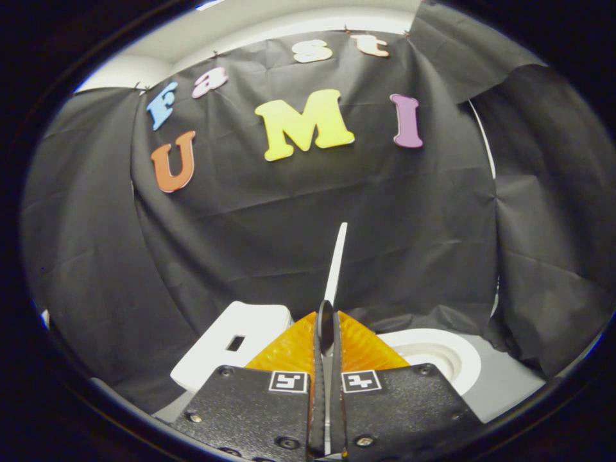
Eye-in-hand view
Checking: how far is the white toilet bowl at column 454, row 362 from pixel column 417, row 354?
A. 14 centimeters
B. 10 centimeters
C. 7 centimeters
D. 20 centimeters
A
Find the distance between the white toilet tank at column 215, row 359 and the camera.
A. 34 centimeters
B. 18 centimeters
A
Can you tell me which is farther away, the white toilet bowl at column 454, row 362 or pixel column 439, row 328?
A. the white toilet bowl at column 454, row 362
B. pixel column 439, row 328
B
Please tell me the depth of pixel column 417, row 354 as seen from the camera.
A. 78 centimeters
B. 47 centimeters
B
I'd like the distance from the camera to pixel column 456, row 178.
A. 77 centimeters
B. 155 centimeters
A
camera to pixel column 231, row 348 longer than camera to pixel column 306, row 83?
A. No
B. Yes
A
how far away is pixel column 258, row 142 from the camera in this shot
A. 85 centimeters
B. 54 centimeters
A
